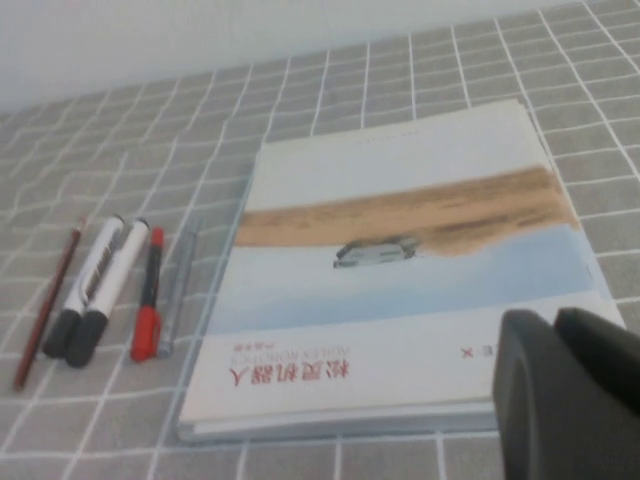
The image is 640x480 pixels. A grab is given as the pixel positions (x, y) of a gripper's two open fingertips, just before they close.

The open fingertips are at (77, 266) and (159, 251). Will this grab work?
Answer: Yes

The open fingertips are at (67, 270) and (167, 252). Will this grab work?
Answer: Yes

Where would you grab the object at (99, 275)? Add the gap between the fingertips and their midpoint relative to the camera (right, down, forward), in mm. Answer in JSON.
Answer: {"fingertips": [[66, 289], [148, 272]], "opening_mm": 64, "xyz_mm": [-149, 25, 443]}

